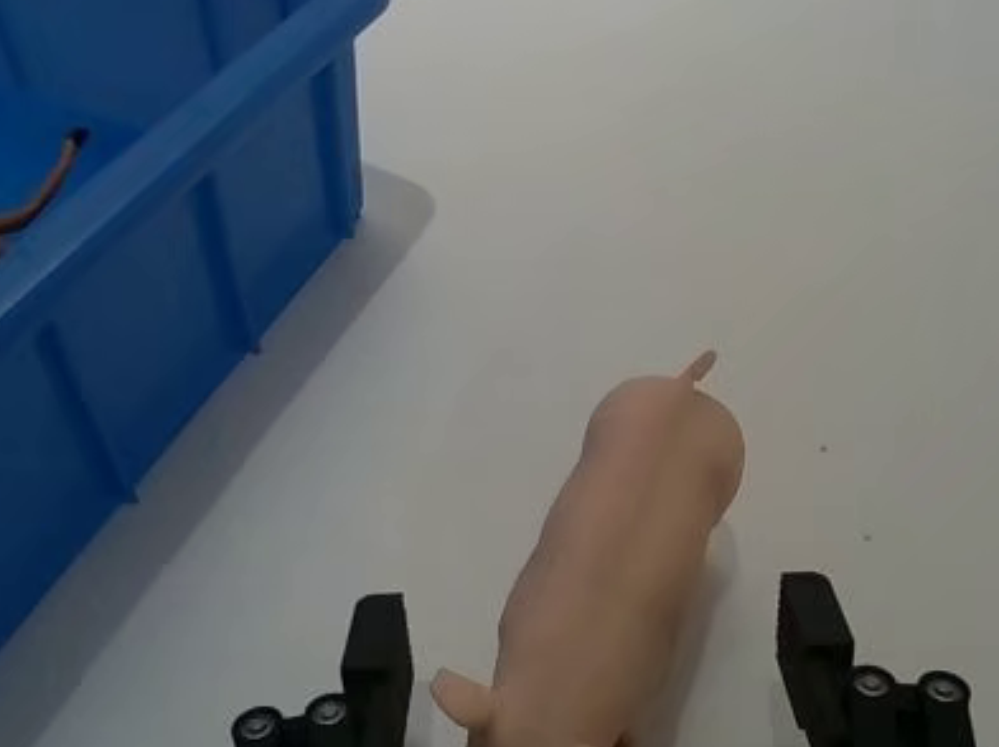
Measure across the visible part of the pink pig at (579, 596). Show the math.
Real span ≈ 2.8 cm
Opposite edges: (525, 564), (678, 656)
Span in the image = sqrt((678 - 525)^2 + (656 - 564)^2) = 179 px
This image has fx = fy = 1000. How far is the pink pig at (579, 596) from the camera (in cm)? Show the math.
Depth = focal length * real span / span in the image = 1000 * 2.8 / 179 = 15.6 cm
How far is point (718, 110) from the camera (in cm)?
32.7
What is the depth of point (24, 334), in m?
0.155
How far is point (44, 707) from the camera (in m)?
0.178
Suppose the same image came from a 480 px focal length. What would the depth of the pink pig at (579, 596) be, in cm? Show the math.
Depth = focal length * real span / span in the image = 480 * 2.8 / 179 = 7.5 cm
